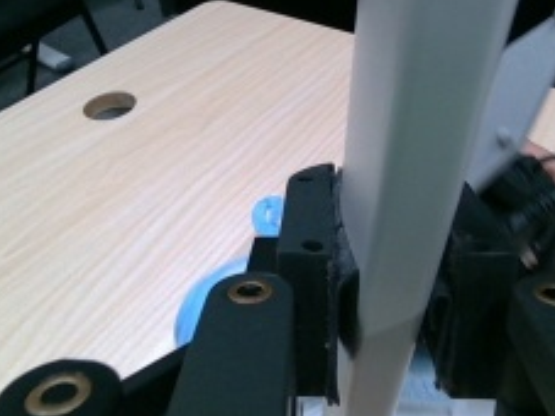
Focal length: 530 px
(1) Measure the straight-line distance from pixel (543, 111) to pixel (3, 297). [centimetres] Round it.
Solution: Straight line: 46 centimetres.
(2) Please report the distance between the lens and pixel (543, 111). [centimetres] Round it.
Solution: Depth: 47 centimetres.
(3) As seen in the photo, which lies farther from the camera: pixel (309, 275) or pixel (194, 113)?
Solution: Pixel (194, 113) sits farther back.
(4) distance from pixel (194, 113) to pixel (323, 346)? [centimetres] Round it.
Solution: Looks like 44 centimetres.
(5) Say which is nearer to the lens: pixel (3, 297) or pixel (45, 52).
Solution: Closer: pixel (3, 297)
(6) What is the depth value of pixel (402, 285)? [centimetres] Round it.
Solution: 8 centimetres or so.
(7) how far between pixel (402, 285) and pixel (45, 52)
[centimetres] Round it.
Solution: I'd say 203 centimetres.
